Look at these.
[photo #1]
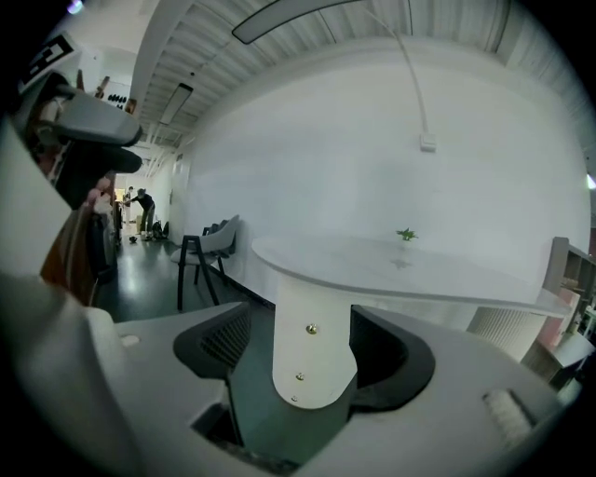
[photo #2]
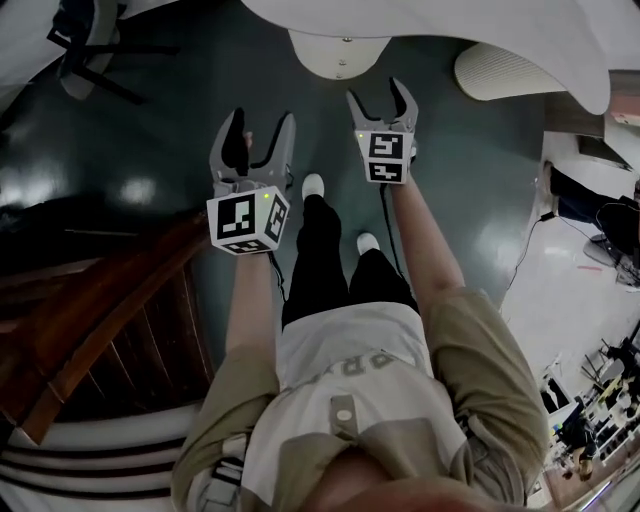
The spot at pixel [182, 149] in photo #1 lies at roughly 216.2 centimeters from the camera.
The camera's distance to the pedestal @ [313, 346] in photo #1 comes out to 30.2 centimeters.
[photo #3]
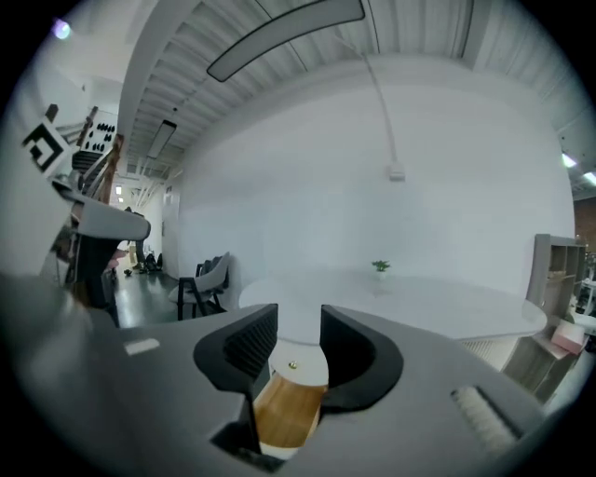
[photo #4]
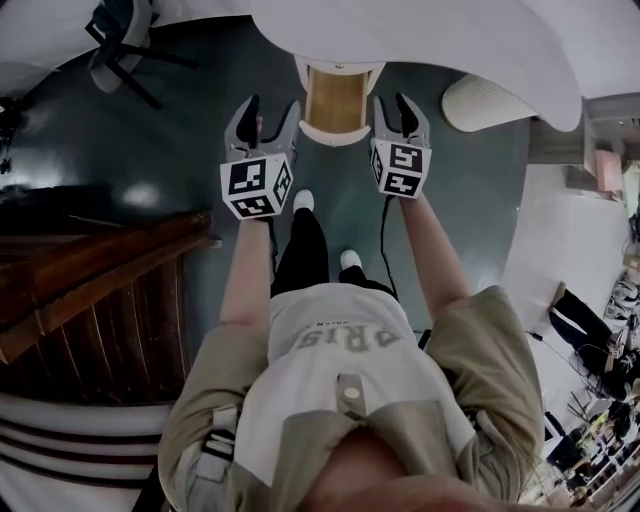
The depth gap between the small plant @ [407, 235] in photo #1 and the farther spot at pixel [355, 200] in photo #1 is 17.2 centimeters.
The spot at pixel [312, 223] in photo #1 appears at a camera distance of 84.7 centimeters.
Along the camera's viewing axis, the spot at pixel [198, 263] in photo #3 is 154.1 centimeters out.
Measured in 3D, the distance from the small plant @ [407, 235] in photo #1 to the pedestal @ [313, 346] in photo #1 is 58.0 centimeters.
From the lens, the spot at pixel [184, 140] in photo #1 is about 211.5 centimeters away.
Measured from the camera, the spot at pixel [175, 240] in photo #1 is 226.7 centimeters away.
